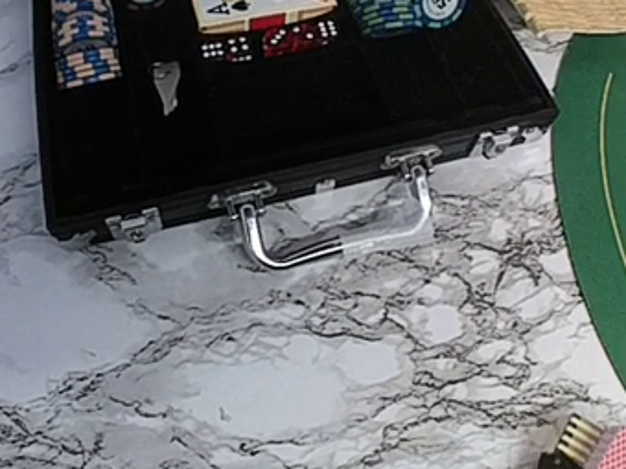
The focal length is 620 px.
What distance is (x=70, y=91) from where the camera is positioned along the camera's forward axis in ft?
1.082

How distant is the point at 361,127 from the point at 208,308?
0.132 metres

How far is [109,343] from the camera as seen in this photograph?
305 millimetres

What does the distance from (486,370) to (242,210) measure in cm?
15.3

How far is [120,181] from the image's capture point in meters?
0.320

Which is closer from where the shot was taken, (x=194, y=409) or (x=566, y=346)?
(x=194, y=409)

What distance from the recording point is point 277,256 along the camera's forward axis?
0.323 metres

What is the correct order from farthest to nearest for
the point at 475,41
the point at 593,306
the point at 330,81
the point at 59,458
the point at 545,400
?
the point at 475,41 → the point at 330,81 → the point at 593,306 → the point at 545,400 → the point at 59,458

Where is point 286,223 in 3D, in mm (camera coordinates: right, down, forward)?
(-15, -6, 341)

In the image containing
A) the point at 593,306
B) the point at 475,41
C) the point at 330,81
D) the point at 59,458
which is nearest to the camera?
the point at 59,458

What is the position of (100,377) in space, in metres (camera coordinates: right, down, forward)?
(-0.106, 0.074, 0.296)

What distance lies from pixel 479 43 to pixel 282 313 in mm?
219

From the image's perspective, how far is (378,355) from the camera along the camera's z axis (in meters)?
0.314

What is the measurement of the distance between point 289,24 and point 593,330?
0.860ft

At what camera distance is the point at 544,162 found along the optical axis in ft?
1.220

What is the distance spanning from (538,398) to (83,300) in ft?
0.807

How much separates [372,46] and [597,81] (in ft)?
0.561

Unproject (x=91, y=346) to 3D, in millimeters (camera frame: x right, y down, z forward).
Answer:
(-113, 59, 303)

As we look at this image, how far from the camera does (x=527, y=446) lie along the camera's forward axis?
299mm

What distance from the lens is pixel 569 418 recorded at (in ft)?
0.943

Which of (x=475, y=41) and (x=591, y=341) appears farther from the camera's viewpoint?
(x=475, y=41)

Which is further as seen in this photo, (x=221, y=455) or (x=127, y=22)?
(x=127, y=22)

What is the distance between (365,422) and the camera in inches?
11.79
